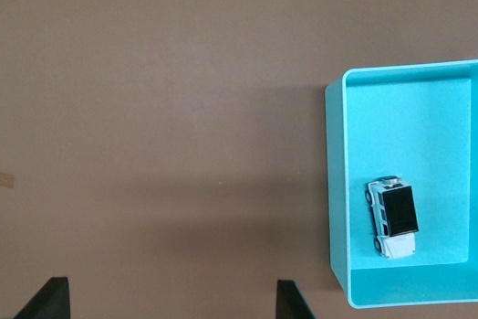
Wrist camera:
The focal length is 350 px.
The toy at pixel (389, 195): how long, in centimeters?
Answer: 12.7 cm
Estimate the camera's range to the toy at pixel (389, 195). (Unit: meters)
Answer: 0.503 m
